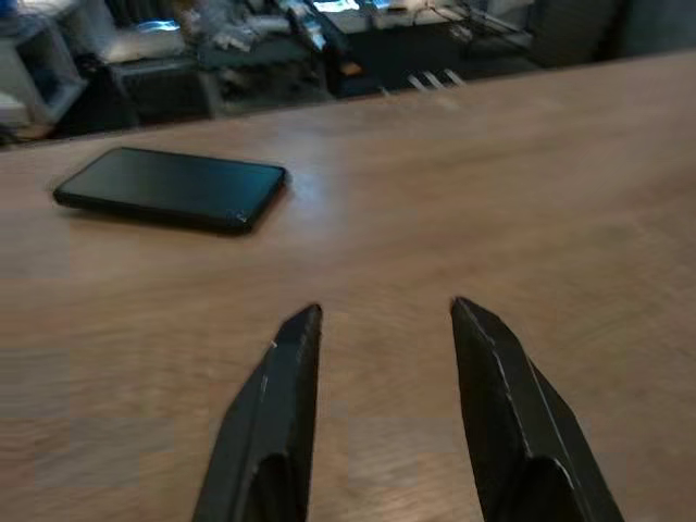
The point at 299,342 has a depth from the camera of 8.4 cm.
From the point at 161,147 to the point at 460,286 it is 26.0 cm.
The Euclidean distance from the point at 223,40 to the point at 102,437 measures 160.4 cm.
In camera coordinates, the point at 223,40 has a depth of 151.0 cm.
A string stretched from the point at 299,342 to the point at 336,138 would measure 29.2 cm.
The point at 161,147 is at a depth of 35.0 cm.
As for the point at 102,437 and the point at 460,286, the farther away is the point at 460,286.
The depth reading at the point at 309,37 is 146.6 cm.
